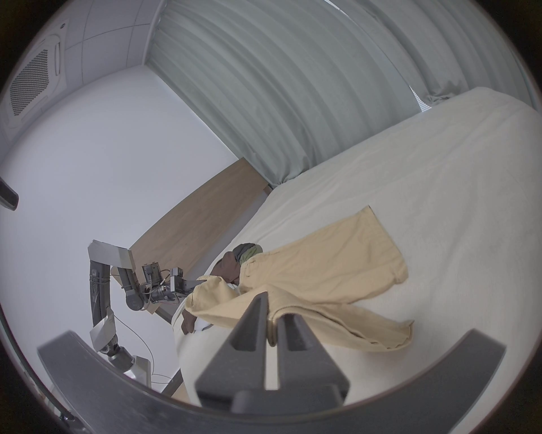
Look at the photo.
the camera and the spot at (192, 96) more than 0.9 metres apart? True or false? True.
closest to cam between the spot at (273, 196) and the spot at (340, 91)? The spot at (340, 91).
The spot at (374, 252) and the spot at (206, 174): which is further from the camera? The spot at (206, 174).
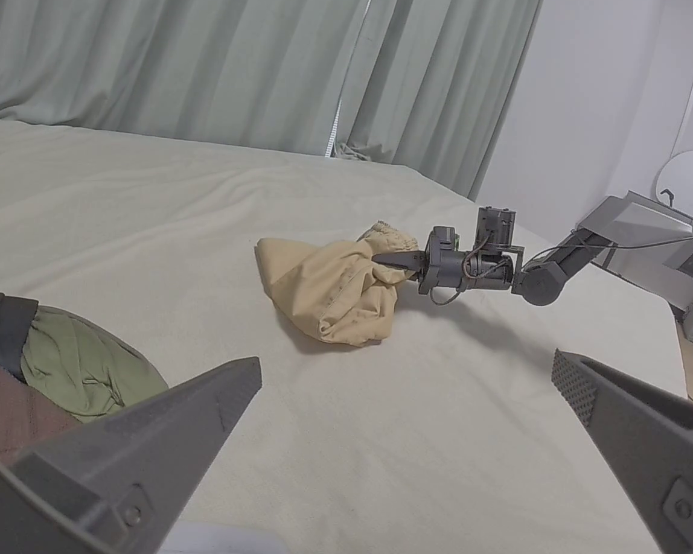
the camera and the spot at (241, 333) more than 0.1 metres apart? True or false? True.
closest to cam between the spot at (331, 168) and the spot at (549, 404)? The spot at (549, 404).
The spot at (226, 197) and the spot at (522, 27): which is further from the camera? The spot at (522, 27).
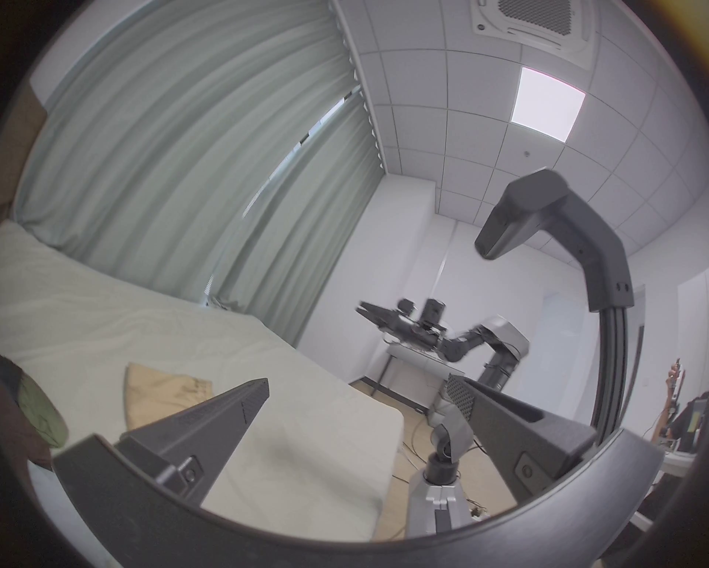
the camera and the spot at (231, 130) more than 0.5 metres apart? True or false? True.
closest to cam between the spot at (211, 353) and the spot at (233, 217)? The spot at (211, 353).
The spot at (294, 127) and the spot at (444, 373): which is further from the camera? The spot at (444, 373).
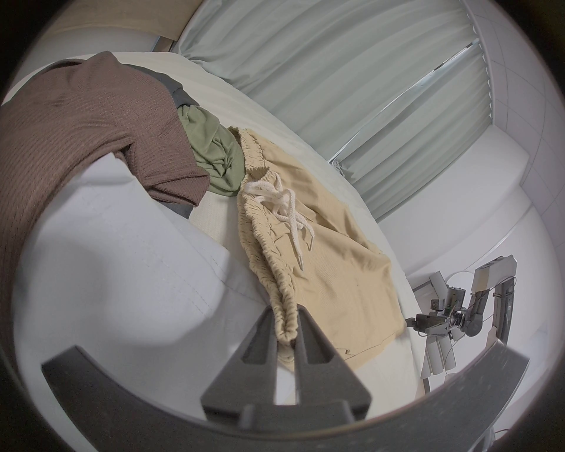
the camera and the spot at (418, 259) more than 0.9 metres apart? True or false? True.
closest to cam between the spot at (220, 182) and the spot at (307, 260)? The spot at (220, 182).
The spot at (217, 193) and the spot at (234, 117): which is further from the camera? The spot at (234, 117).
